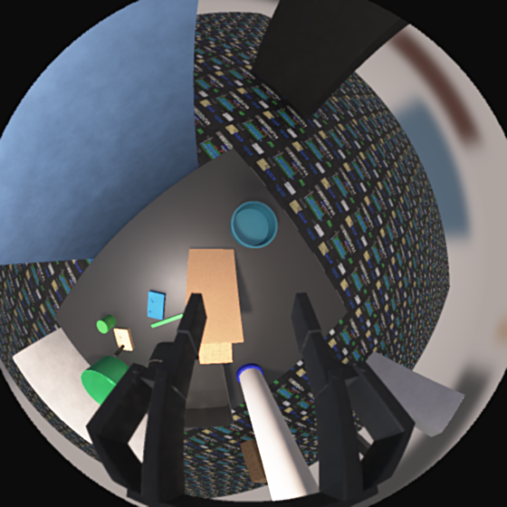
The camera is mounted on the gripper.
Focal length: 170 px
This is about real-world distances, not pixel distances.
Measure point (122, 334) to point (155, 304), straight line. 16.3 cm.
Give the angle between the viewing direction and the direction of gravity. 14 degrees.
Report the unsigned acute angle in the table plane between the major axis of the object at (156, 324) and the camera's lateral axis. 21 degrees.
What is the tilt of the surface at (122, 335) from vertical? 89 degrees.
